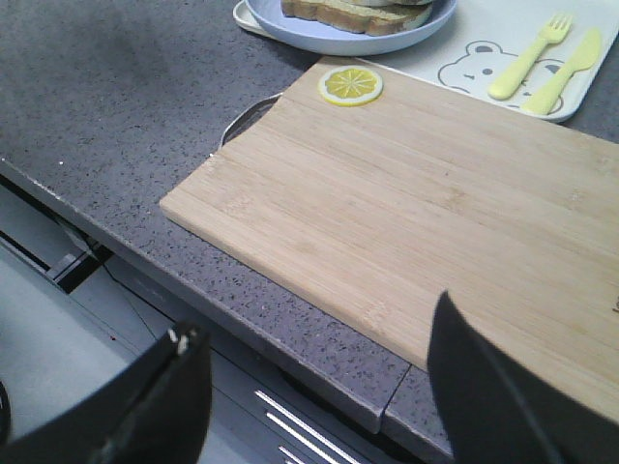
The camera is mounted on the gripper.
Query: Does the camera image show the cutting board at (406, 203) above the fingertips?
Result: yes
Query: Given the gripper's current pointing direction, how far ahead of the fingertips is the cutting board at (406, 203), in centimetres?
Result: 23.4
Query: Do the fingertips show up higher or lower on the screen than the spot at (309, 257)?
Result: lower
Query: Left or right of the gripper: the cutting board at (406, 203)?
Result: right
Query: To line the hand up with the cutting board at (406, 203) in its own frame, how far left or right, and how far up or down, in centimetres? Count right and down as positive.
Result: [6.9, 4.0]
